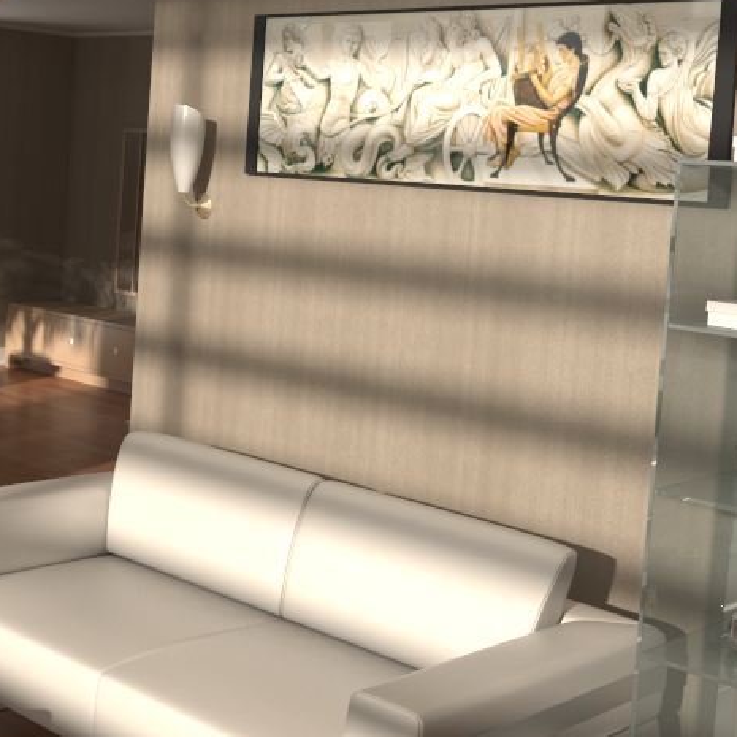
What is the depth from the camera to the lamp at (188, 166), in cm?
443.4
